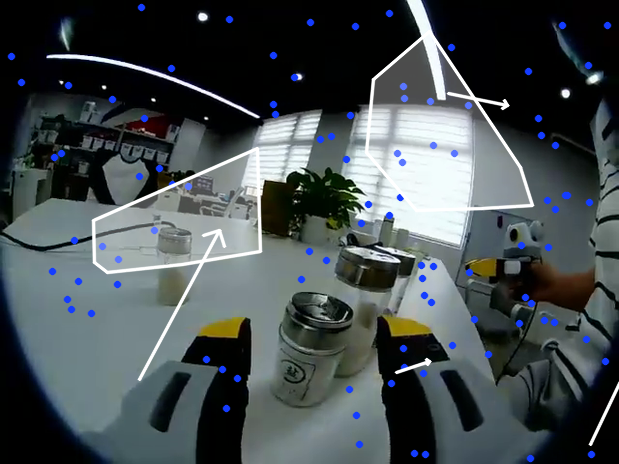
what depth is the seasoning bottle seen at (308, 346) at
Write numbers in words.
Ninety-six millimetres
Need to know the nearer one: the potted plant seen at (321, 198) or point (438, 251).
The potted plant seen at (321, 198)
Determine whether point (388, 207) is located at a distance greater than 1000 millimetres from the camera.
Yes
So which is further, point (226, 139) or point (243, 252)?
Point (226, 139)
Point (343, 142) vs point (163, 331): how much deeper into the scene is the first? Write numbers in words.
Two thousand five hundred eighty-six millimetres
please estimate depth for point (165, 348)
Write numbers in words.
One hundred twenty-one millimetres
